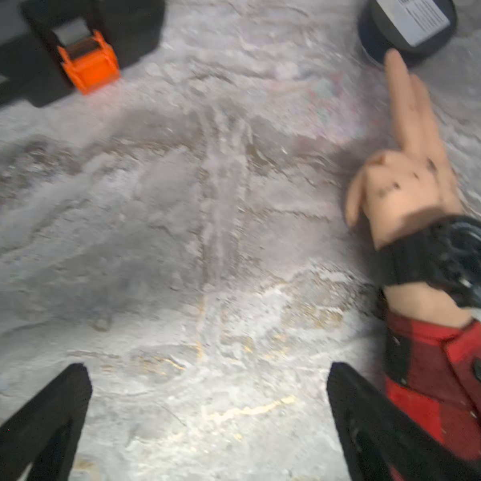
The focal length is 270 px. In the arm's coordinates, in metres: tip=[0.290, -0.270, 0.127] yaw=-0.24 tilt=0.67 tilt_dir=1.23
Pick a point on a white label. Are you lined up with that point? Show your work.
White label: at (416, 17)
Going straight down, the gripper lands at: (196, 329)
Gap right in the picture ~ 0.196 m
Gap up in the picture ~ 0.252 m
Picture right, in the arm's axes = (cos(yaw), sin(yaw)) = (cos(-0.24), sin(-0.24)) = (0.971, -0.238)
Picture up, in the arm's axes = (-sin(yaw), cos(yaw)) = (0.238, 0.971)
Move = gap right * picture right + gap up * picture up = 0.196 * (0.971, -0.238) + 0.252 * (0.238, 0.971) = (0.250, 0.198) m
Target = tip + move = (0.290, -0.270) + (0.250, 0.198) = (0.540, -0.072) m
Distance to move = sqrt(0.250**2 + 0.198**2) = 0.319 m
Lined up (within 0.02 m)? 0.319 >= 0.02, so no
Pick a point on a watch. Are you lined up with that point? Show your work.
Watch: at (456, 256)
Going straight down, the gripper lands at: (196, 329)
Gap right in the picture ~ 0.144 m
Gap up in the picture ~ 0.046 m
Picture right, in the arm's axes = (cos(yaw), sin(yaw)) = (cos(-0.24), sin(-0.24)) = (0.971, -0.238)
Picture up, in the arm's axes = (-sin(yaw), cos(yaw)) = (0.238, 0.971)
Move = gap right * picture right + gap up * picture up = 0.144 * (0.971, -0.238) + 0.046 * (0.238, 0.971) = (0.151, 0.010) m
Target = tip + move = (0.290, -0.270) + (0.151, 0.010) = (0.441, -0.260) m
Distance to move = sqrt(0.151**2 + 0.010**2) = 0.151 m
Lined up (within 0.02 m)? 0.151 >= 0.02, so no
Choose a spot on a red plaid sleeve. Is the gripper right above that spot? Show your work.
Red plaid sleeve: at (445, 381)
Going straight down, the gripper lands at: (196, 329)
Gap right in the picture ~ 0.146 m
Gap up in the picture ~ -0.022 m
Picture right, in the arm's axes = (cos(yaw), sin(yaw)) = (cos(-0.24), sin(-0.24)) = (0.971, -0.238)
Picture up, in the arm's axes = (-sin(yaw), cos(yaw)) = (0.238, 0.971)
Move = gap right * picture right + gap up * picture up = 0.146 * (0.971, -0.238) + (-0.022) * (0.238, 0.971) = (0.137, -0.056) m
Target = tip + move = (0.290, -0.270) + (0.137, -0.056) = (0.427, -0.326) m
Distance to move = sqrt(0.137**2 + (-0.056)**2) = 0.148 m
Lined up (within 0.02 m)? 0.148 >= 0.02, so no
